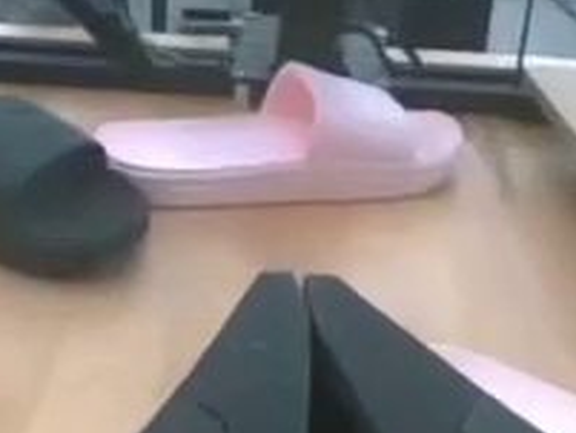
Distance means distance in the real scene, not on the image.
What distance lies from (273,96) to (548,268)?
0.210 metres

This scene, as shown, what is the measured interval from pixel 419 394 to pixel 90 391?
0.331m

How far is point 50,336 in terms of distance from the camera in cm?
42.3

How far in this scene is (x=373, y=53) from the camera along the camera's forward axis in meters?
0.745

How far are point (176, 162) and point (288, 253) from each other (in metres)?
0.092

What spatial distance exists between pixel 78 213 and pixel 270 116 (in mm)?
185

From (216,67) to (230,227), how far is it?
239mm

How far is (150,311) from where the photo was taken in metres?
0.451

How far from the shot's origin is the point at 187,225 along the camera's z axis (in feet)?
1.768

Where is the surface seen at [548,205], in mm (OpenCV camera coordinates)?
(163, -8, 602)

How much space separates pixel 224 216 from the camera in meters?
0.551

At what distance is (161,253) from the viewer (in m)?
0.503

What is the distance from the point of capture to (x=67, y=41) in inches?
30.51

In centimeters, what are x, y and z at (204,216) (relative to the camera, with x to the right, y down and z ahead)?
(-4.9, -0.1, 54.9)

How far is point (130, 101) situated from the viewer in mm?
722

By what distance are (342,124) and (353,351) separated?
490 mm

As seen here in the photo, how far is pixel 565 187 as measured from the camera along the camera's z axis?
2.062ft

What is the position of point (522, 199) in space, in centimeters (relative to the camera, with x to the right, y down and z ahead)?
(14.8, -1.2, 60.4)
